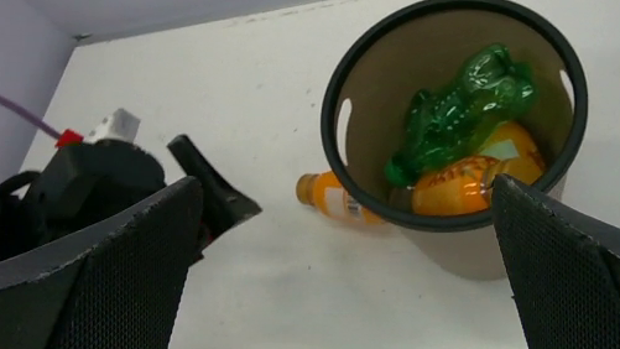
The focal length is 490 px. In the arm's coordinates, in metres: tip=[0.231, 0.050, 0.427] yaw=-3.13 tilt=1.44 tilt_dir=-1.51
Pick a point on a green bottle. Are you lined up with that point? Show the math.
Green bottle: pixel (458, 110)
Going straight down, the gripper lands at: (492, 339)
Gap right in the picture: about 0.017 m, after correcting for the viewing angle (in raw pixels, the point is left of the landing spot)
Gap up in the picture: about 0.144 m
Picture right, in the arm's axes = (cos(yaw), sin(yaw)) = (cos(-3.13), sin(-3.13)) = (-1.000, -0.012)
Picture up, in the arm's axes = (-sin(yaw), cos(yaw)) = (0.012, -1.000)
Move = gap right * picture right + gap up * picture up = 0.017 * (-1.000, -0.012) + 0.144 * (0.012, -1.000) = (-0.015, -0.144) m
Target = tip + move = (0.231, 0.050) + (-0.015, -0.144) = (0.216, -0.094) m
Length of the move = sqrt((-0.015)^2 + (-0.144)^2) = 0.145 m
Lined up (within 0.02 m)? 0.145 >= 0.02, so no
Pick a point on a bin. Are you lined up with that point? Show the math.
Bin: pixel (371, 74)
Going straight down, the gripper lands at: (492, 339)
Gap right in the picture: about -0.053 m
Gap up in the picture: about 0.193 m
Picture right, in the arm's axes = (cos(yaw), sin(yaw)) = (cos(-3.13), sin(-3.13)) = (-1.000, -0.012)
Picture up, in the arm's axes = (-sin(yaw), cos(yaw)) = (0.012, -1.000)
Move = gap right * picture right + gap up * picture up = -0.053 * (-1.000, -0.012) + 0.193 * (0.012, -1.000) = (0.055, -0.192) m
Target = tip + move = (0.231, 0.050) + (0.055, -0.192) = (0.286, -0.142) m
Length of the move = sqrt(0.055^2 + (-0.192)^2) = 0.200 m
Lined up (within 0.02 m)? 0.200 >= 0.02, so no
